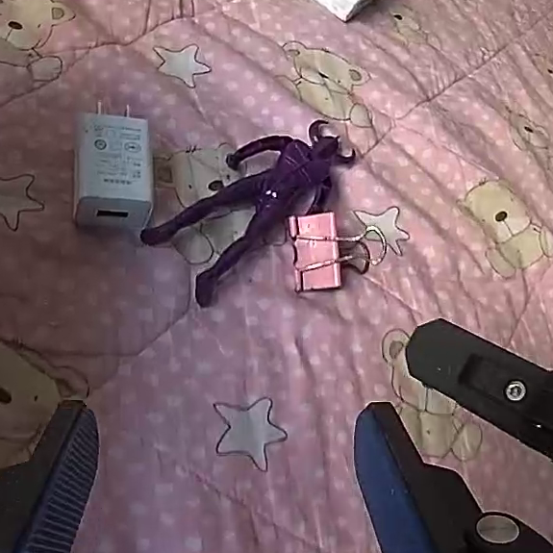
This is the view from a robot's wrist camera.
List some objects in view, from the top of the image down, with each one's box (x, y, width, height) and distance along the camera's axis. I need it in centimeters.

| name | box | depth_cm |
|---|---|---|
| white power adapter | [73, 112, 80, 121] | 22.5 |
| purple figurine | [140, 120, 215, 188] | 26.5 |
| pink binder clip | [289, 212, 98, 80] | 24.9 |

